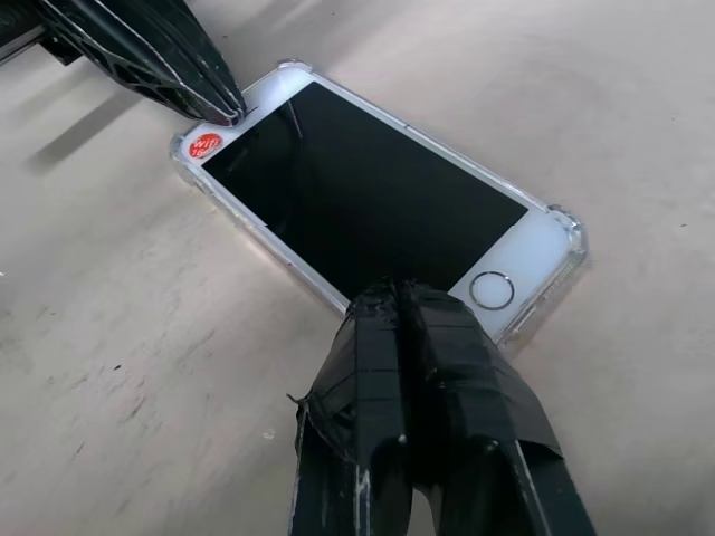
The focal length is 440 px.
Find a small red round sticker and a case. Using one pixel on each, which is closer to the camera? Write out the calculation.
Small red round sticker: pixel (209, 142), depth: about 14.2 cm
Case: pixel (542, 302), depth: about 10.3 cm
Compare the depths: 10.3 < 14.2
Answer: case
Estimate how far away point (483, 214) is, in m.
0.11
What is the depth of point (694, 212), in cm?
10.8
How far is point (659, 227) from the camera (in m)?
0.11
